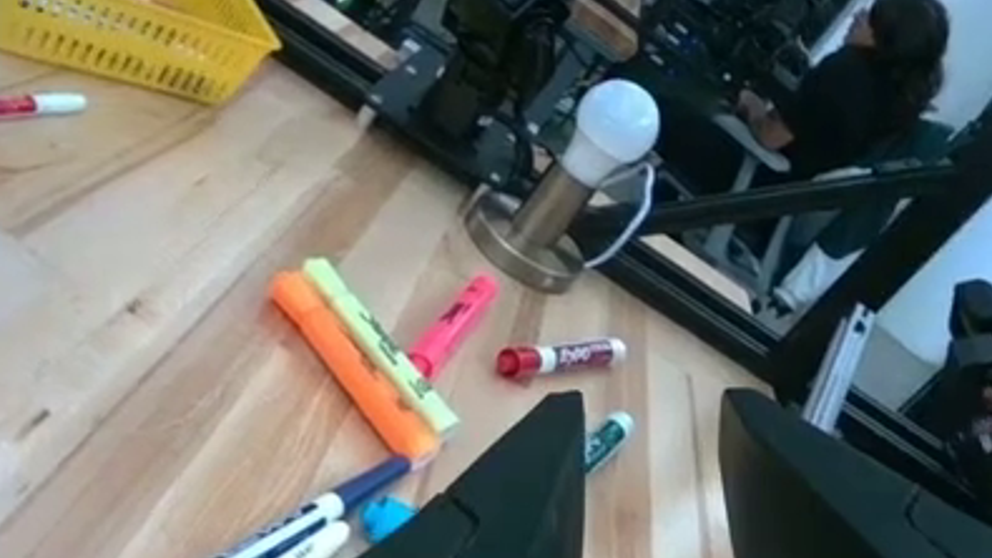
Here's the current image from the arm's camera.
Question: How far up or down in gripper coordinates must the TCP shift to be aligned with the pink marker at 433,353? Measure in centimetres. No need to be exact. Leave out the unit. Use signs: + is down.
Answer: 13

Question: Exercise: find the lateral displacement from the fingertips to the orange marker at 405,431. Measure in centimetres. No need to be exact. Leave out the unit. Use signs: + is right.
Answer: -9

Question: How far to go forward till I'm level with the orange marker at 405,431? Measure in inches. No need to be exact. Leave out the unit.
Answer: 9

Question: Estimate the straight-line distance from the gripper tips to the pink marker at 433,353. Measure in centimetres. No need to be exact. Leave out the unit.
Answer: 34

